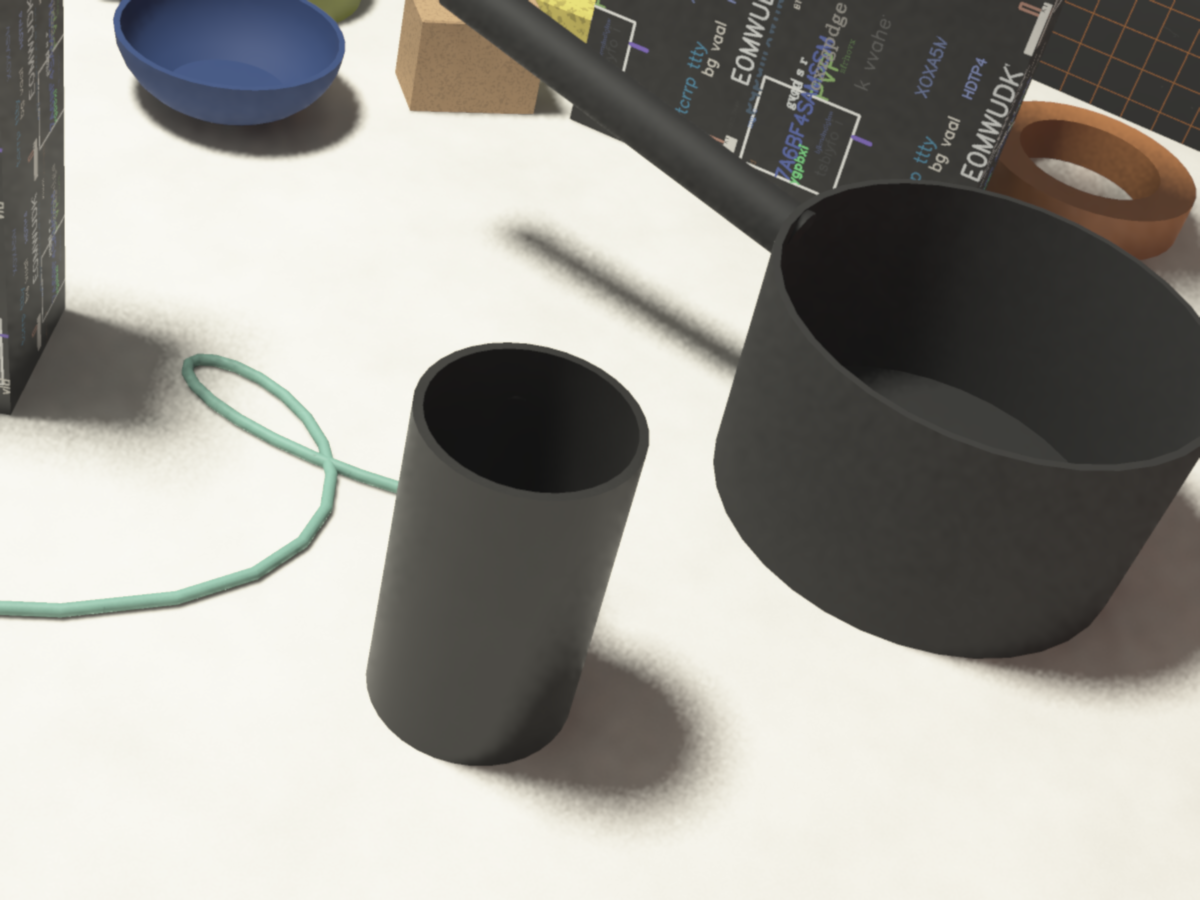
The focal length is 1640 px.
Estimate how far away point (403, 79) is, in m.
0.803
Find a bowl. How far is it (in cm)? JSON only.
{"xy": [230, 55], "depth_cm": 78.9}
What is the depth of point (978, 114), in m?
0.727
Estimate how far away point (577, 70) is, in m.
0.630
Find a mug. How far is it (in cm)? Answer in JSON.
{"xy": [498, 552], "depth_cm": 44.9}
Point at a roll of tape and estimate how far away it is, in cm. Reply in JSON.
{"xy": [1105, 158], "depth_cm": 88.9}
